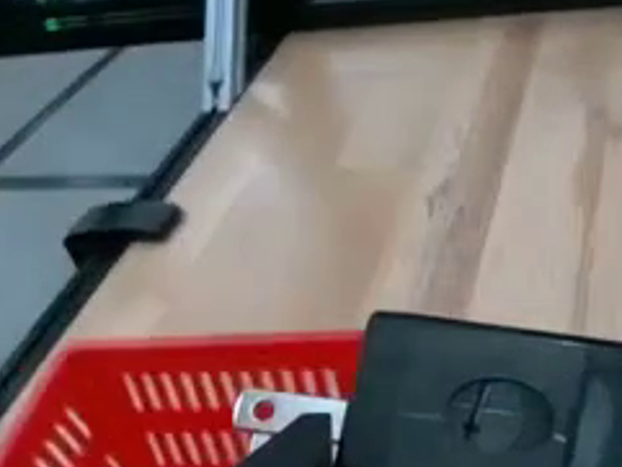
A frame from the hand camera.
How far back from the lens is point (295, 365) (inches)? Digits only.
9.9
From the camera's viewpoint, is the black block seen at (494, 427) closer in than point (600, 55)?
Yep.
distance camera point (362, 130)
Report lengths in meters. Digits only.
0.459
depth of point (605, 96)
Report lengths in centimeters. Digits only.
42.5
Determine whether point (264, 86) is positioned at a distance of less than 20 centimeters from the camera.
Nope.
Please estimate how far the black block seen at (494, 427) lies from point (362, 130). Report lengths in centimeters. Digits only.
36.8
